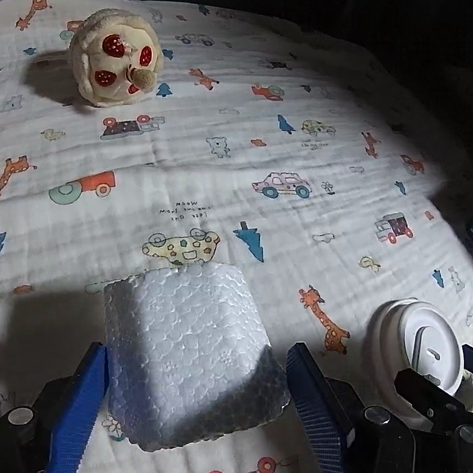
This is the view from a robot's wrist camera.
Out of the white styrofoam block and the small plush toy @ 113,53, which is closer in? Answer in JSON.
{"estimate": "white styrofoam block"}

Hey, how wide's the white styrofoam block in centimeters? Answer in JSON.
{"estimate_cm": 5.4}

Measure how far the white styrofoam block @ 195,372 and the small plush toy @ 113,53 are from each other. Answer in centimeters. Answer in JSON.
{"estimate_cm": 24.3}

